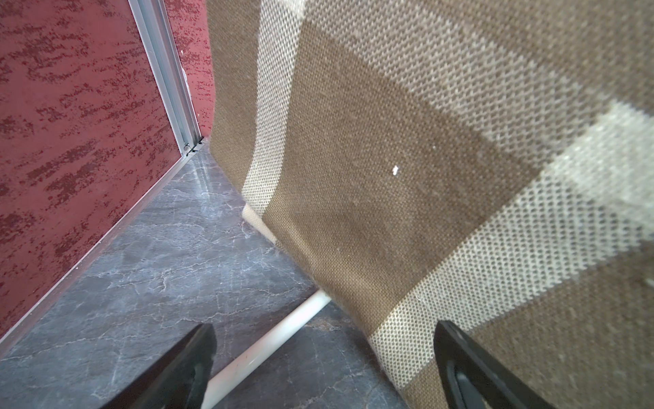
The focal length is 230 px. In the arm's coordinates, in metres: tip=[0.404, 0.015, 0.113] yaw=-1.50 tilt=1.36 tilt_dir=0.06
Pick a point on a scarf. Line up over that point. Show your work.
Scarf: at (389, 159)
Spot straight below the gripper: (313, 403)
Offset right in the picture ≈ 0.026 m
Offset up in the picture ≈ 0.052 m
Picture right, in the arm's axes = (cos(yaw), sin(yaw)) = (cos(-1.50), sin(-1.50)) = (0.071, -0.997)
Picture up, in the arm's axes = (-sin(yaw), cos(yaw)) = (0.997, 0.071)
Move = offset right × picture right + offset up × picture up = 0.026 × (0.071, -0.997) + 0.052 × (0.997, 0.071) = (0.054, -0.022) m
Goal = tip + move = (0.404, 0.015) + (0.054, -0.022) = (0.458, -0.007) m
Distance to move = √(0.054² + (-0.022)²) = 0.058 m
Already lined up (within 0.02 m)? 0.058 ≥ 0.02, so no
